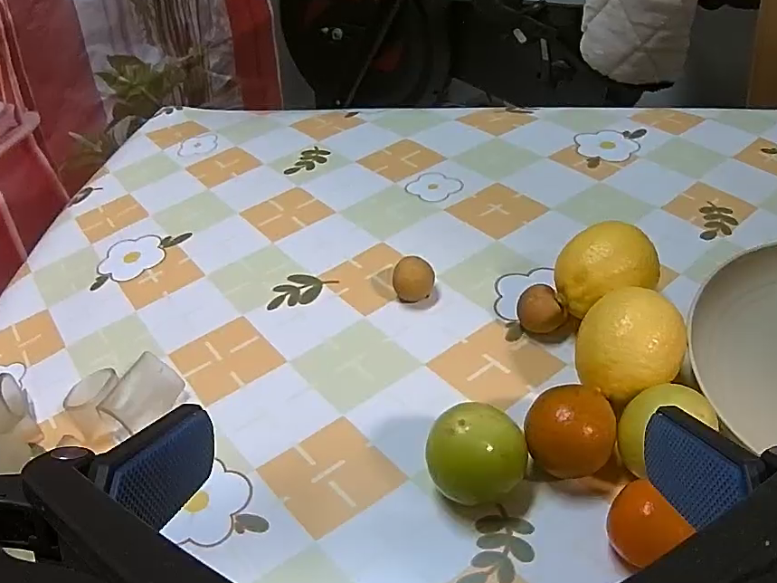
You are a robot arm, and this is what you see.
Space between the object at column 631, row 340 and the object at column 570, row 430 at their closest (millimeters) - 10mm
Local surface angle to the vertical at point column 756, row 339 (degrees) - 86°
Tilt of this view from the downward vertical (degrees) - 50°
